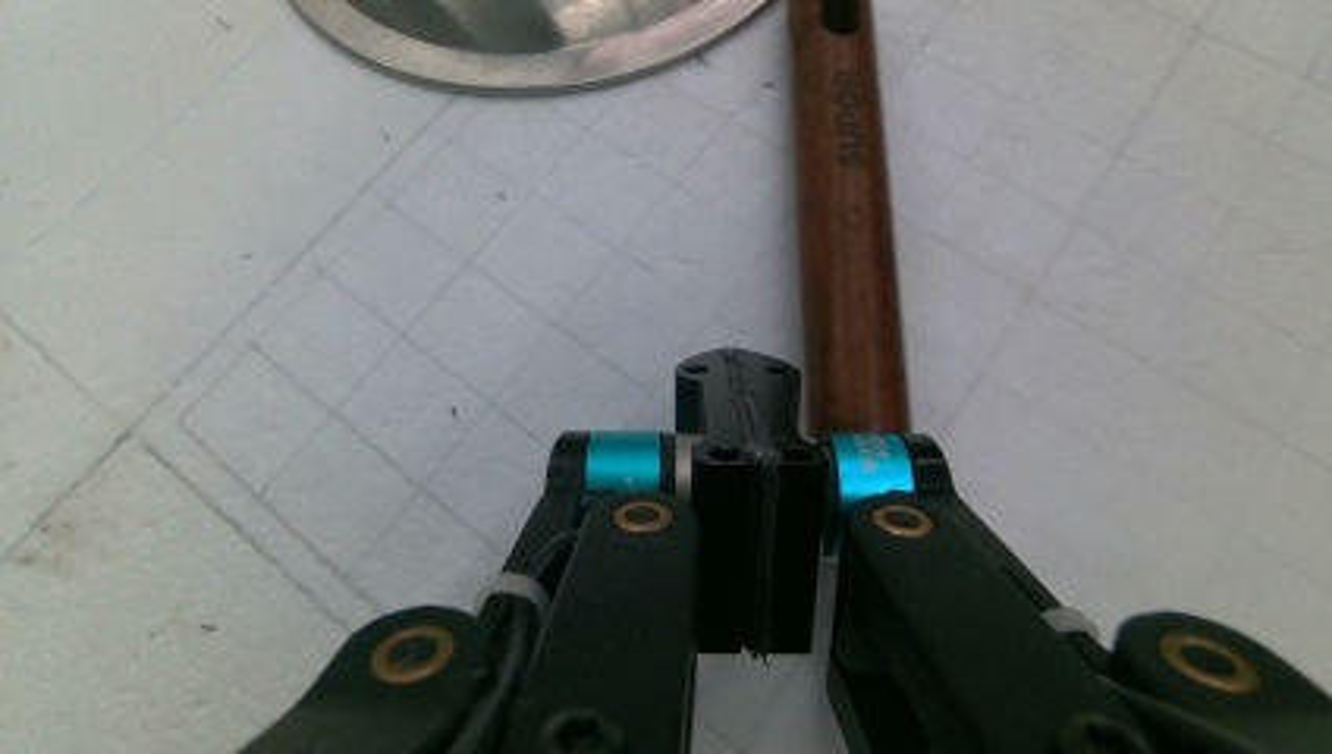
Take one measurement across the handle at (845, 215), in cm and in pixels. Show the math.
Physical span ≈ 1.6 cm
Endpoints: (799, 219), (887, 212)
Apparent span = √((887 − 799)² + (219 − 212)²) = 88 px
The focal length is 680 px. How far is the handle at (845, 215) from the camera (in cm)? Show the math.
Distance from the camera = focal length × physical span ÷ apparent span = 680 × 1.6 ÷ 88 = 12.4 cm
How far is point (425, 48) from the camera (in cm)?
15.2
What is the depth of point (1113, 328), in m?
0.128
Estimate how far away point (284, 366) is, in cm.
13.3
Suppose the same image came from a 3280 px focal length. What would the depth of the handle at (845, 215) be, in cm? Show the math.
Distance from the camera = focal length × physical span ÷ apparent span = 3280 × 1.6 ÷ 88 = 59.6 cm
